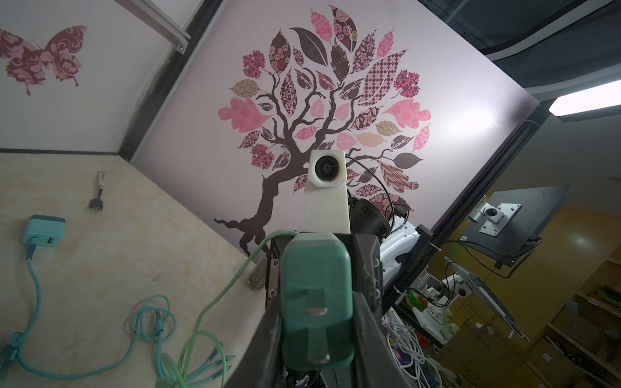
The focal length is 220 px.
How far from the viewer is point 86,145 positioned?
25.43 inches

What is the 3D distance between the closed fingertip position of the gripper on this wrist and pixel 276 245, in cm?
7.8

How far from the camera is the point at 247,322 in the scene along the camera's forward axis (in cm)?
51.2

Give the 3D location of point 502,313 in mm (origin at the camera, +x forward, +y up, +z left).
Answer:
(575, -321, -501)

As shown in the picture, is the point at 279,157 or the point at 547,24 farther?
the point at 547,24

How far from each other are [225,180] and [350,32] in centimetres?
62.6

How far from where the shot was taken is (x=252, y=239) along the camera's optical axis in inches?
31.08

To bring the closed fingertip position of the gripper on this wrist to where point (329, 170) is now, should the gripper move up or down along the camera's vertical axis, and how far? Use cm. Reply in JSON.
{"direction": "up", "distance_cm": 6.3}

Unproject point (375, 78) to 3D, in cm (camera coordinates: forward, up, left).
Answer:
(70.9, 32.3, -19.9)

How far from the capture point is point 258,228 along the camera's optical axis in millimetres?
784

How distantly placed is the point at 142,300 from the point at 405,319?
122.6cm

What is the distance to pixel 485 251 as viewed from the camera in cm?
63.0

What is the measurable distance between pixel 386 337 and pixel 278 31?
3.504 feet

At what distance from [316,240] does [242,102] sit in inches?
29.85

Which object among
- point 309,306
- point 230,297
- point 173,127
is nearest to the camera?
point 309,306

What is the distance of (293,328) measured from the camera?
3.11 inches

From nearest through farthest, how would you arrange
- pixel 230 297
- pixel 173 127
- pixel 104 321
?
pixel 104 321, pixel 230 297, pixel 173 127

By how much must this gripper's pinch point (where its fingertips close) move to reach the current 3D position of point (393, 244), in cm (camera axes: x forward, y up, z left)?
(29.8, -5.1, -14.5)

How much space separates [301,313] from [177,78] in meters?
0.893

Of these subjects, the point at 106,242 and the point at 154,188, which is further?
the point at 154,188

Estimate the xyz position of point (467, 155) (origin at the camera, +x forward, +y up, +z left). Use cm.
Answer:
(70.9, 8.9, -50.3)

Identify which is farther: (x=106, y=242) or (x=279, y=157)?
(x=279, y=157)

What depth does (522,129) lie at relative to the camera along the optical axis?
669 millimetres

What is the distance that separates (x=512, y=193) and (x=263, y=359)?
3.033ft

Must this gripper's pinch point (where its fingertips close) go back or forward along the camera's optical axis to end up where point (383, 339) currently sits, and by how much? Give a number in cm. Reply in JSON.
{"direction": "back", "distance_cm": 2.7}

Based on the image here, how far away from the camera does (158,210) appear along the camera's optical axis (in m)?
0.622

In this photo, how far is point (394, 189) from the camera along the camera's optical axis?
737 mm
